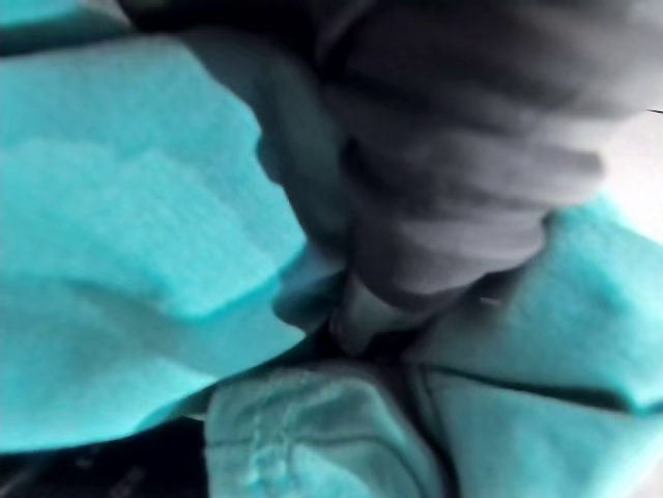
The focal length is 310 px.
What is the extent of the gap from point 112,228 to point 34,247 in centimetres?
1.7

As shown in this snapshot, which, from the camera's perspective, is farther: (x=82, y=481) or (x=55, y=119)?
(x=82, y=481)

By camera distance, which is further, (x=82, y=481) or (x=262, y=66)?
(x=82, y=481)

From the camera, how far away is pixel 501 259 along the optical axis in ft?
0.23

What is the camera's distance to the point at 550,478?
0.07 metres

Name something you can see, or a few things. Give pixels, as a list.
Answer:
- cloth (136, 260)

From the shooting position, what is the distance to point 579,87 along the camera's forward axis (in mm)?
49

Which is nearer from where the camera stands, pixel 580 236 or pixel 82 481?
pixel 580 236

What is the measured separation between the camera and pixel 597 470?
0.207 ft

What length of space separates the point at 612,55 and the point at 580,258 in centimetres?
4.2

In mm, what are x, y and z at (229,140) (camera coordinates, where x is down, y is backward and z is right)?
(-28, -73, -26)

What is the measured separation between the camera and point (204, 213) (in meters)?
0.08

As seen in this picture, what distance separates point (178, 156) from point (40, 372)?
6.1 centimetres

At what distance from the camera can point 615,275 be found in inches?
2.72

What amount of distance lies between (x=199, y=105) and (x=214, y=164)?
1.3 centimetres

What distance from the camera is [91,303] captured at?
0.08 meters

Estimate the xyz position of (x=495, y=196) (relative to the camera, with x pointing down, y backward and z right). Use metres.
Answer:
(-0.012, -0.062, 0.031)

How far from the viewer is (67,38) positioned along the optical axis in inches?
2.65
